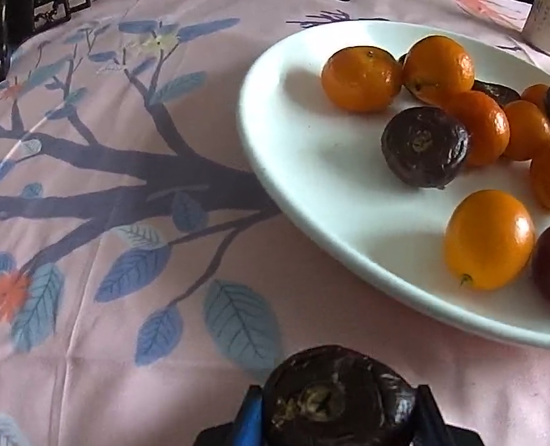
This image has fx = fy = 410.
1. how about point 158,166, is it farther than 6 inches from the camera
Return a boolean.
true
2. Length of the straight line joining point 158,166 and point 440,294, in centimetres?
14.8 centimetres
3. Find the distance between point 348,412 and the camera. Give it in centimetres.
9.9 centimetres
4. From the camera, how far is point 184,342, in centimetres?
13.9 centimetres
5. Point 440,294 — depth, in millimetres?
142 millimetres
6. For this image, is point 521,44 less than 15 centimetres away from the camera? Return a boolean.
false
